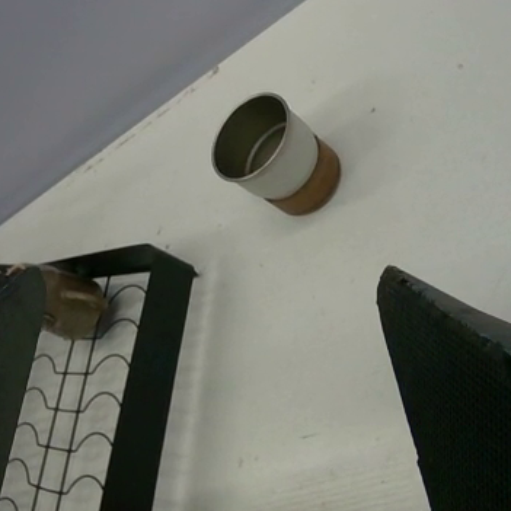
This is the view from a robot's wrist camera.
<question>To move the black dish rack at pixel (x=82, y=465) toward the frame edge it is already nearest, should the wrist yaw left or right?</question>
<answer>Right</answer>
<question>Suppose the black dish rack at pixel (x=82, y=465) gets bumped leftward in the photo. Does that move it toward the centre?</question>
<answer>No</answer>
